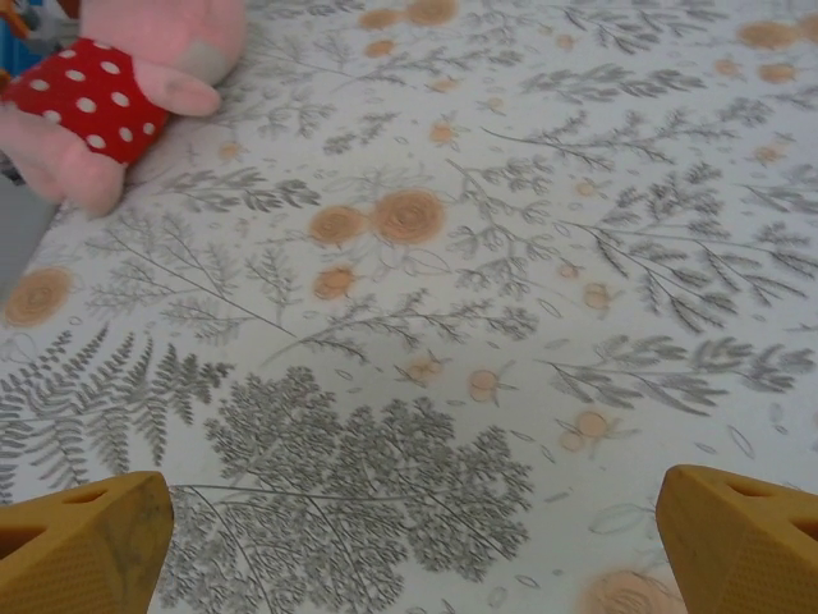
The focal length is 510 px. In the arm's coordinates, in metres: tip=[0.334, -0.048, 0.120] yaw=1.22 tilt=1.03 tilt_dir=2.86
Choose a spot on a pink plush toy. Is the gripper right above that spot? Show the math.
Pink plush toy: pixel (128, 77)
Going straight down, the gripper lands at: (452, 564)
Gap right in the image: about -0.177 m
Gap up in the image: about 0.261 m
Image right, in the arm's axes = (cos(yaw), sin(yaw)) = (cos(1.22), sin(1.22)) = (0.344, 0.939)
Image up, in the arm's axes = (-sin(yaw), cos(yaw)) = (-0.939, 0.344)
Move = gap right * image right + gap up * image up = -0.177 * (0.344, 0.939) + 0.261 * (-0.939, 0.344) = (-0.306, -0.076) m
Goal = tip + move = (0.334, -0.048) + (-0.306, -0.076) = (0.028, -0.124) m
Distance to move = sqrt((-0.306)^2 + (-0.076)^2) = 0.315 m
Lined up (within 0.02 m)? 0.315 >= 0.02, so no
